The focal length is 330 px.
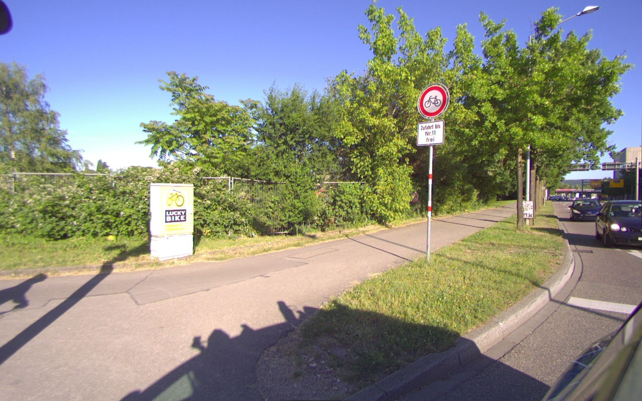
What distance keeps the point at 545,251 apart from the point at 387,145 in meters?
5.94

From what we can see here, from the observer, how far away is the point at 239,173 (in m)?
11.4

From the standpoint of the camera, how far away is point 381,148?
13.1 m

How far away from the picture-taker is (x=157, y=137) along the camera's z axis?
1149 centimetres

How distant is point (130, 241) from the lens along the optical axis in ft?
30.4

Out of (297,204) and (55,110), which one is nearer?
(297,204)

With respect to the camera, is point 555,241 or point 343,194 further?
point 343,194

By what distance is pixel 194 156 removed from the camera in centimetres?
1073

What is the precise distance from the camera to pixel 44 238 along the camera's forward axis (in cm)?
964

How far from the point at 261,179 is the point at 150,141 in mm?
3902

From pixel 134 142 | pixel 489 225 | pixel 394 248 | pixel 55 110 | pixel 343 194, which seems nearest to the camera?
pixel 394 248

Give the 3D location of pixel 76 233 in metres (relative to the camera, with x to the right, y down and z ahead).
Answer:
(-6.98, 1.02, 9.63)

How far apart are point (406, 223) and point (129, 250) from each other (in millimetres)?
11510

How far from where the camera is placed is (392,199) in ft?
50.9

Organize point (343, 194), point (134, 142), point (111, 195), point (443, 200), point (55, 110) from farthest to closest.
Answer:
1. point (55, 110)
2. point (443, 200)
3. point (343, 194)
4. point (134, 142)
5. point (111, 195)

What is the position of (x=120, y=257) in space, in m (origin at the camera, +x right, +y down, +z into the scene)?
(-3.88, 1.15, 6.56)

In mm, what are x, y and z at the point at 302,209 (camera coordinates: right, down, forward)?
(-509, 425, 12026)

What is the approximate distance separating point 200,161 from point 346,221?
618cm

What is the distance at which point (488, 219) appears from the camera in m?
19.3

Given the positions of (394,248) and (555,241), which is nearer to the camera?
(394,248)

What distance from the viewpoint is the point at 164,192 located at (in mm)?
6439

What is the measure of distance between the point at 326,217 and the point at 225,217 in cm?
483

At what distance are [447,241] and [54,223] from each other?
1138cm
